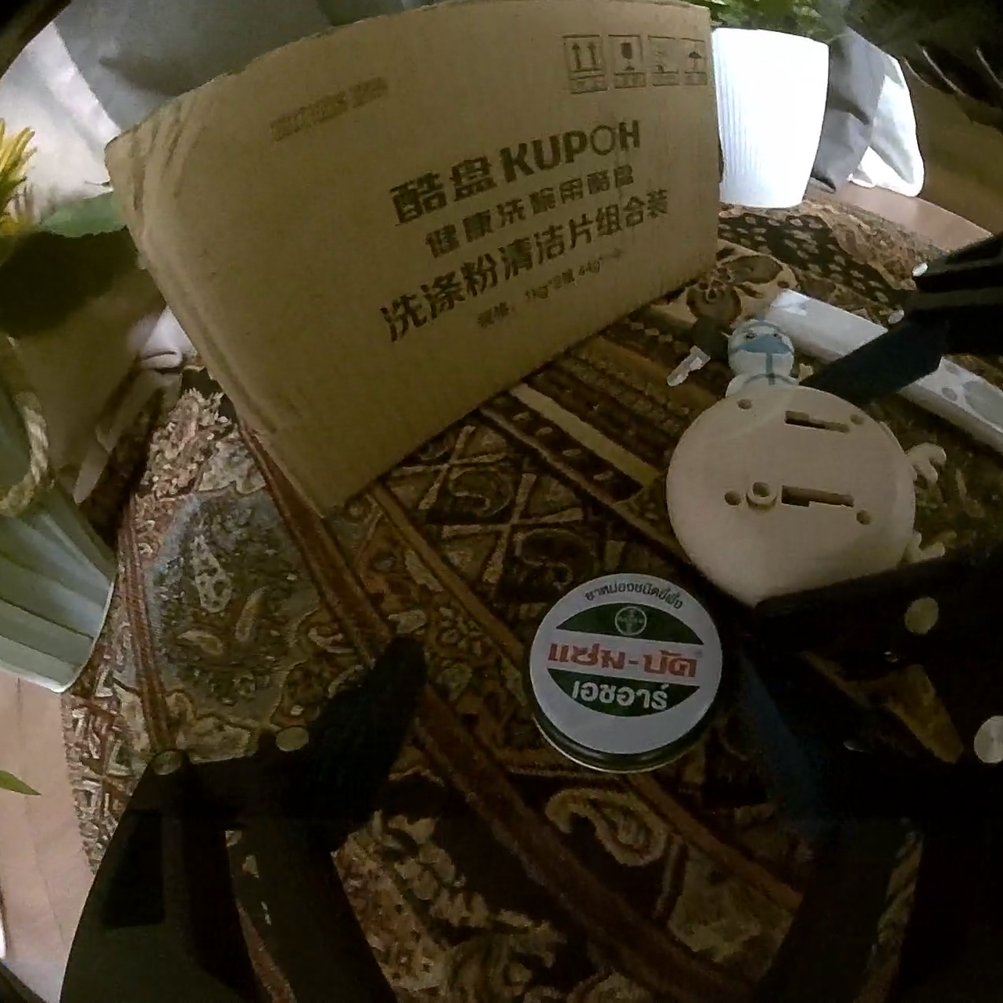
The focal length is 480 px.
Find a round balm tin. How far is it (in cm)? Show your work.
Position in the image: (626, 675)
Endpoints: (528, 672), (724, 672)
Apparent span = 724 - 528 = 196 px
Physical span: about 4.4 cm
Distance = focal length * physical span / apparent span = 480 * 4.4 / 196 = 10.8 cm
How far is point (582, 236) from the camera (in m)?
0.16
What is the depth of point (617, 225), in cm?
16.5
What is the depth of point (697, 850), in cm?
8.9
